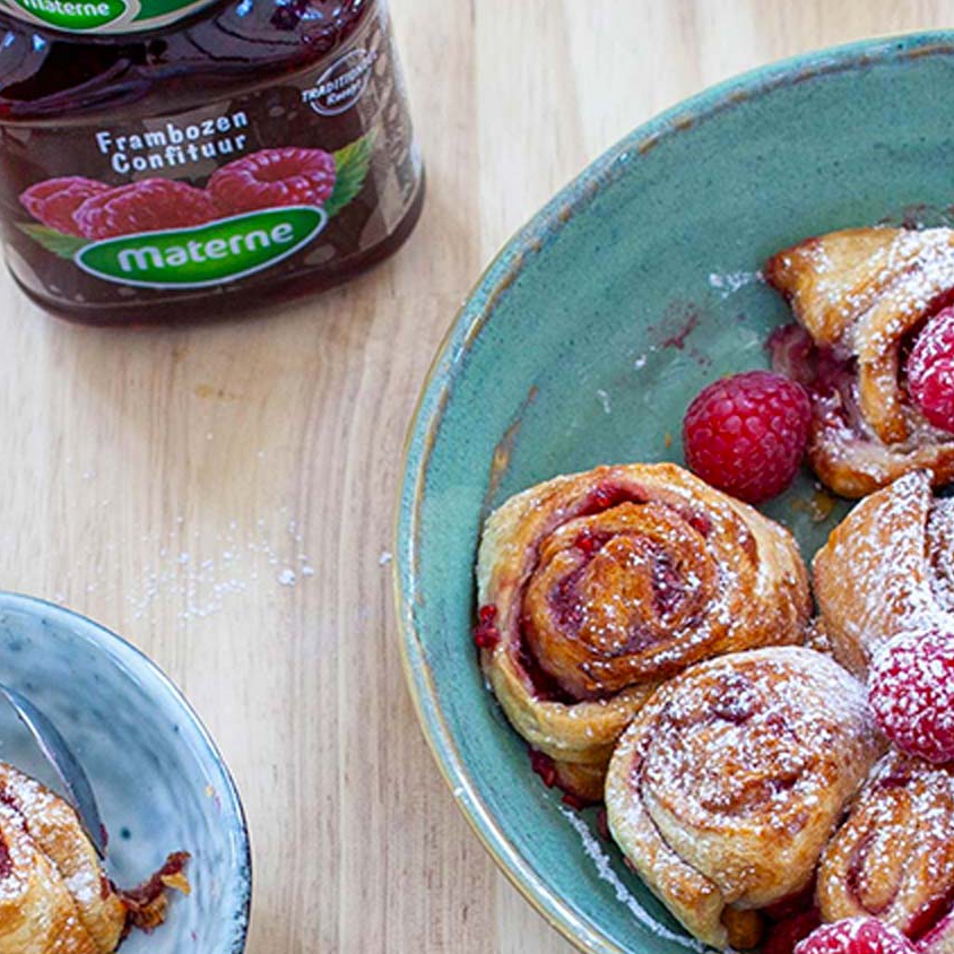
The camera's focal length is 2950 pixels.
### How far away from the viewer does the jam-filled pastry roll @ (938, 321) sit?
Around 18.0 in.

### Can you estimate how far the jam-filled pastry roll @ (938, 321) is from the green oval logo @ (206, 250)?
Around 4.7 in.

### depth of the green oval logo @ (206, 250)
Roughly 19.1 in from the viewpoint.

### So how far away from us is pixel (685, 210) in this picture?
About 19.0 in from the camera.

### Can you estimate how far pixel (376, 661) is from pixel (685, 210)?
I'd say 3.5 in.

